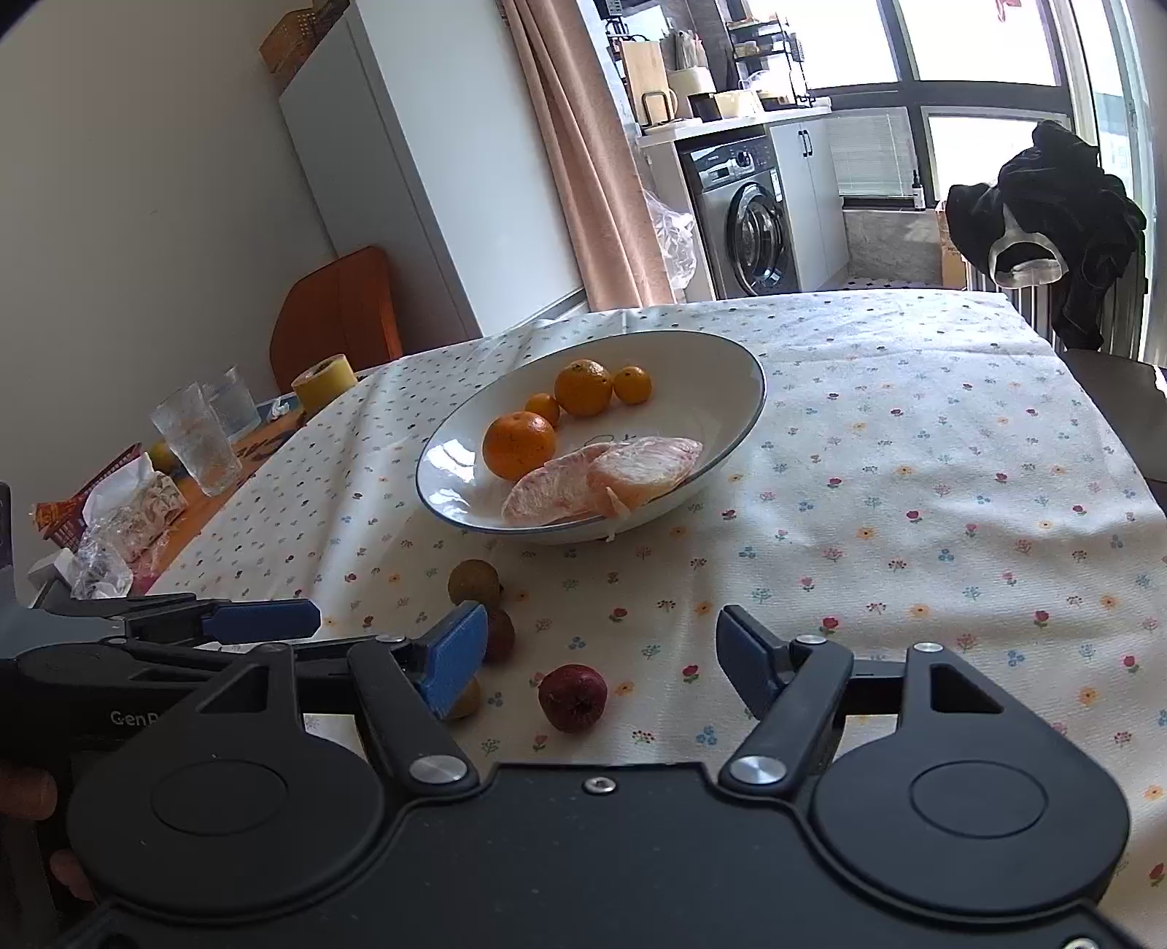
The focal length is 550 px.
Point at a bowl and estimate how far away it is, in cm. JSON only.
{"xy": [707, 380], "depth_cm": 32.7}
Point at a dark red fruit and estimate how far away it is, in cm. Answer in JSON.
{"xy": [573, 693], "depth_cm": 18.1}
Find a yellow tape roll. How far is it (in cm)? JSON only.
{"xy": [330, 377], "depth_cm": 59.5}
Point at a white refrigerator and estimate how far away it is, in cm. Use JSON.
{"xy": [407, 113], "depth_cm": 84.6}
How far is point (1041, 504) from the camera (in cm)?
19.1
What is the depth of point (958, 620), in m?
0.17
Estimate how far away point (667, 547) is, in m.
0.25
